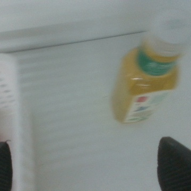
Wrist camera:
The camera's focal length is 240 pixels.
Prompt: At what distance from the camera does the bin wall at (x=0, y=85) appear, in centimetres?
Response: Somewhere near 29.5 cm.

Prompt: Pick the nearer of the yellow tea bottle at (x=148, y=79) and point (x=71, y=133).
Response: That would be the yellow tea bottle at (x=148, y=79).

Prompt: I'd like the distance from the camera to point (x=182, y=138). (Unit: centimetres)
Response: Around 38.1 cm.

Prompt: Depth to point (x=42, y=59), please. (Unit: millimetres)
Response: Depth: 433 mm.

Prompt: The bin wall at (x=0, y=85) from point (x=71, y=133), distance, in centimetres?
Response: Just about 13.8 cm.

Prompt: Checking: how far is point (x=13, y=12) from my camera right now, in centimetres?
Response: Estimated at 35.6 cm.

